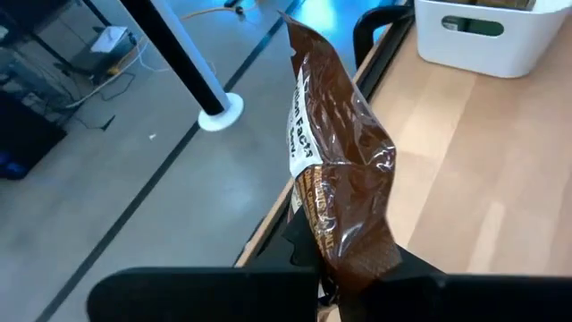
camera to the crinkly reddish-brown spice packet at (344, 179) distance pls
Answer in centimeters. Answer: Roughly 7.4cm.
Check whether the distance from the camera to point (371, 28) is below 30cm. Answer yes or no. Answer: No.
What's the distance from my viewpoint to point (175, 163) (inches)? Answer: Its depth is about 65.0in.
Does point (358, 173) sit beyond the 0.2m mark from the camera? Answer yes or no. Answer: No.
